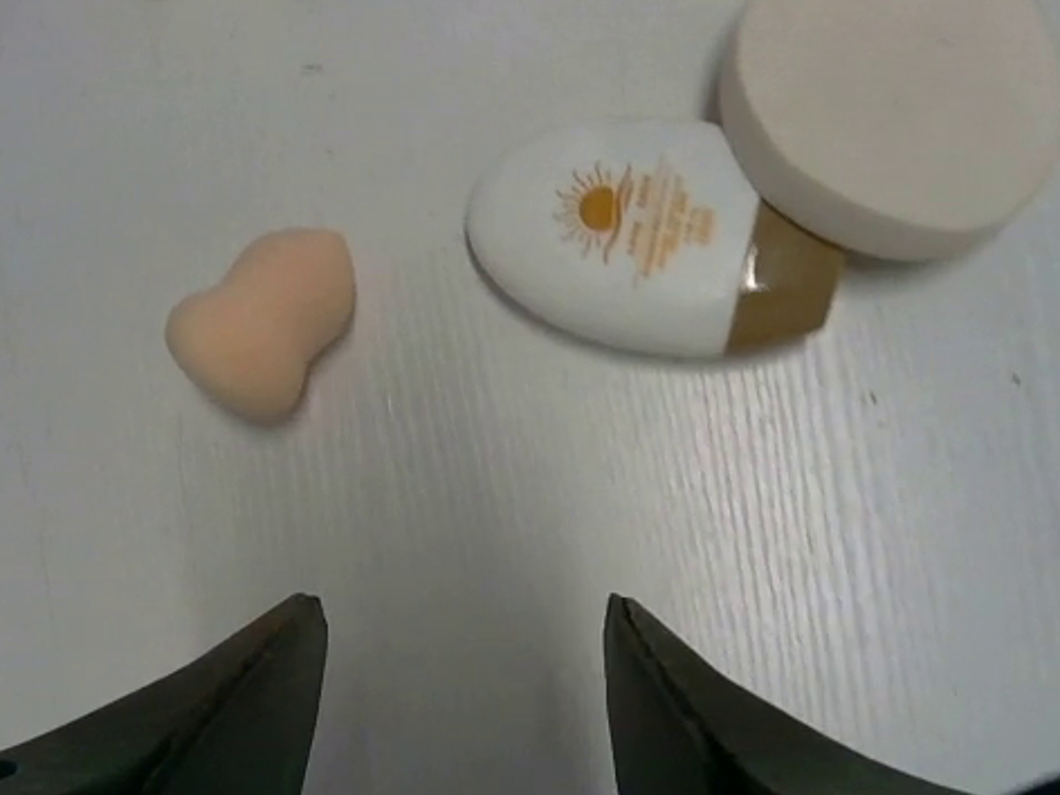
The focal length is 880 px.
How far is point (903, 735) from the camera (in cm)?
23.7
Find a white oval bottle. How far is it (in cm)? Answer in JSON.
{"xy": [625, 227], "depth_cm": 22.5}
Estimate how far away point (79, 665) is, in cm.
26.7
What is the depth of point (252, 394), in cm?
23.4
